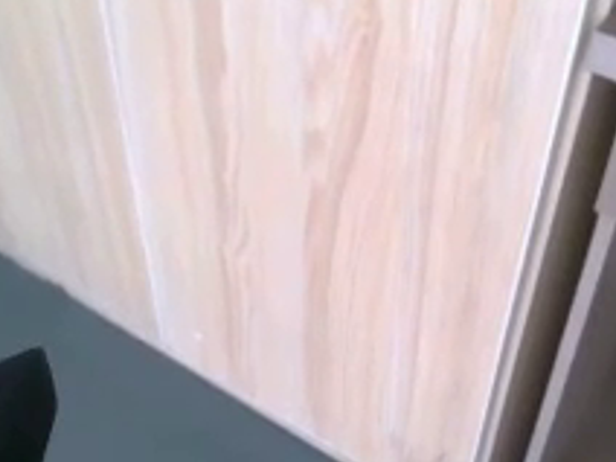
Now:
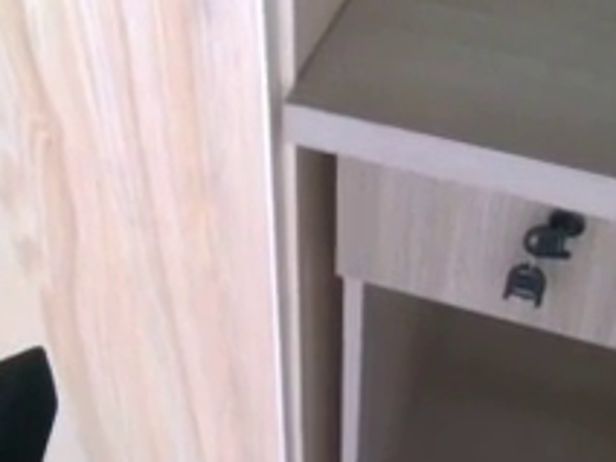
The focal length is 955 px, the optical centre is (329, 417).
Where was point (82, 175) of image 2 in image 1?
[386, 76]
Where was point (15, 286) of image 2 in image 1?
[292, 174]
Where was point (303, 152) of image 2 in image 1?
[598, 81]
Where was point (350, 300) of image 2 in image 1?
[598, 238]
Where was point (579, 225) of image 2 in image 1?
out of view
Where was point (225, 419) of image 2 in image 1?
[446, 337]
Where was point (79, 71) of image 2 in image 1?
out of view
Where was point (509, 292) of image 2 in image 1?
out of view
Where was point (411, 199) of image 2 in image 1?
out of view
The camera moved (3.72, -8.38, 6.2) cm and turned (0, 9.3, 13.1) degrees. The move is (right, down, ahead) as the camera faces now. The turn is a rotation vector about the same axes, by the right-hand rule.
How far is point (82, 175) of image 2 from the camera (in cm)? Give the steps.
Match in image 1: (386, 76)
Lens distortion: small
Without the rotation = (386, 76) rotated by (0, -9.3, -13.1) degrees = (152, 86)
Disparity in y = 86 - 175 = -89 px
Pixels from centre = 86 - 417 = -331 px
Depth = (focal length * move down - pixels from centre * move ahead) / disparity = (955 * (-8.38) - (-331) * 6.2) / (-89) = (-8002.9 - (-2052.2)) / (-89) = -5950.7 / (-89) = 66.9 cm
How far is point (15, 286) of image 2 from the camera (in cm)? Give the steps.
Match in image 1: (292, 174)
Lens distortion: small
Without the rotation = (292, 174) rotated by (0, -9.3, -13.1) degrees = (80, 201)
Disparity in y = 201 - 286 = -85 px
Pixels from centre = 201 - 417 = -216 px
Depth = (focal length * move down - pixels from centre * move ahead) / disparity = (955 * (-8.38) - (-216) * 6.2) / (-85) = (-8002.9 - (-1339.2)) / (-85) = -6663.7 / (-85) = 78.4 cm
